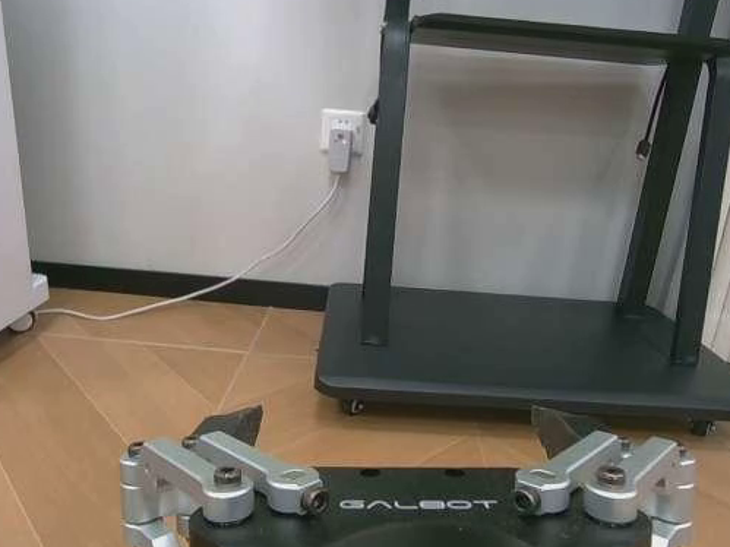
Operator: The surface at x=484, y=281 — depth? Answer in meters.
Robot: 1.252 meters from the camera.
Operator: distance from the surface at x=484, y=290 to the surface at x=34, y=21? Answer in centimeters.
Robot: Around 106.4 centimeters.
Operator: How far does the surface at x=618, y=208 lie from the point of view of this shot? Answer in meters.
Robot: 1.195 meters from the camera.
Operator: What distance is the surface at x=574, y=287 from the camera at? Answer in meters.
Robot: Around 1.250 meters.
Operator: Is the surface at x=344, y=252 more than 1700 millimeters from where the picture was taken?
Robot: nope
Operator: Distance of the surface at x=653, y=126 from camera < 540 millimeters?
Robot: nope
